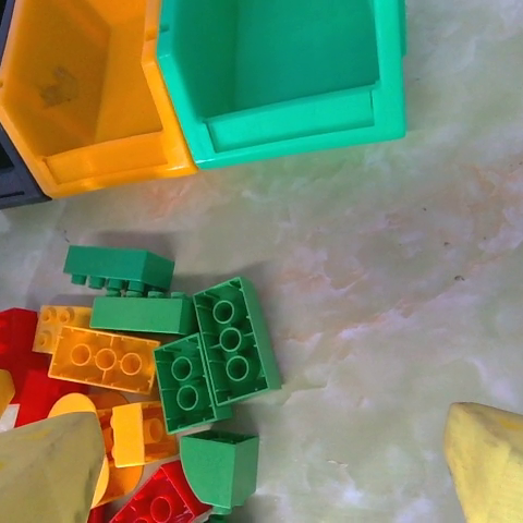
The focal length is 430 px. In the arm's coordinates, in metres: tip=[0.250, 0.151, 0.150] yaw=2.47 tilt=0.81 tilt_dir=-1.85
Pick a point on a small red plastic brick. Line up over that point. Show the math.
Small red plastic brick: pixel (8, 329)
Going straight down, the gripper lands at: (375, 407)
Offset right in the image ≈ -0.239 m
Offset up in the image ≈ 0.054 m
Image right, in the arm's axes = (cos(yaw), sin(yaw)) = (cos(2.47), sin(2.47)) = (-0.783, 0.622)
Image up, in the arm's axes = (-sin(yaw), cos(yaw)) = (-0.622, -0.783)
Move = offset right × image right + offset up × image up = -0.239 × (-0.783, 0.622) + 0.054 × (-0.622, -0.783) = (0.154, -0.191) m
Target = tip + move = (0.250, 0.151) + (0.154, -0.191) = (0.404, -0.040) m
Distance to move = √(0.154² + (-0.191)²) = 0.245 m
Lined up to begin with (within 0.02 m)? 0.245 ≥ 0.02, so no
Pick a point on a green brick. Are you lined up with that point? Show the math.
Green brick: pixel (219, 460)
Going straight down, the gripper lands at: (375, 407)
Offset right in the image ≈ -0.072 m
Offset up in the image ≈ -0.022 m
Image right, in the arm's axes = (cos(yaw), sin(yaw)) = (cos(2.47), sin(2.47)) = (-0.783, 0.622)
Image up, in the arm's axes = (-sin(yaw), cos(yaw)) = (-0.622, -0.783)
Move = offset right × image right + offset up × image up = -0.072 × (-0.783, 0.622) + (-0.022) × (-0.622, -0.783) = (0.070, -0.028) m
Target = tip + move = (0.250, 0.151) + (0.070, -0.028) = (0.320, 0.123) m
Distance to move = √(0.070² + (-0.028)²) = 0.075 m
Lined up (within 0.02 m)? 0.075 ≥ 0.02, so no
